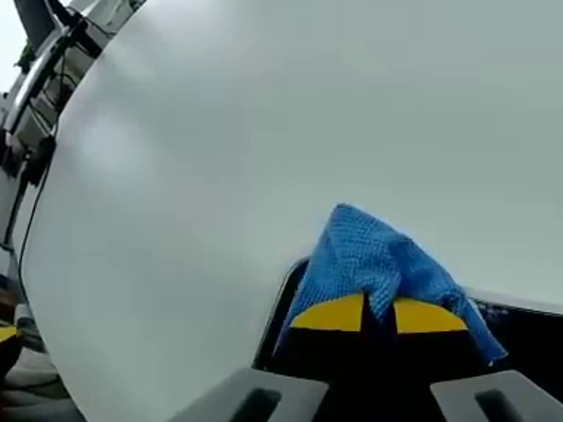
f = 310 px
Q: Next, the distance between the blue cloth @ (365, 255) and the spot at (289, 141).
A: 4.3 in
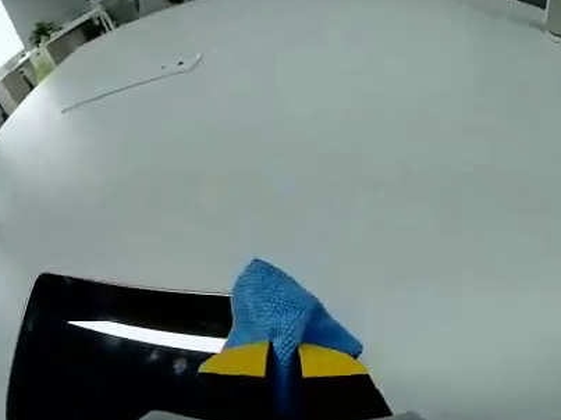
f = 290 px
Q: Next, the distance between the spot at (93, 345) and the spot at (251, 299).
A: 5.1 in
